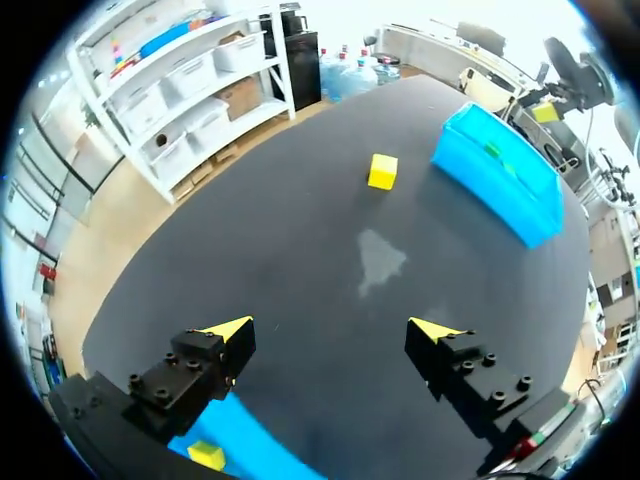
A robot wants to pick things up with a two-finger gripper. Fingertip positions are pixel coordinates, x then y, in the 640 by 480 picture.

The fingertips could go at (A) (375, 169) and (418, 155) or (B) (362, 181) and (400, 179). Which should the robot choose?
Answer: B

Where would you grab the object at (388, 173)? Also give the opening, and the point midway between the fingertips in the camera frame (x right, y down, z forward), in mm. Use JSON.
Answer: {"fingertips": [[361, 171], [400, 180]], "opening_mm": 52, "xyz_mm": [67, -88, 257]}

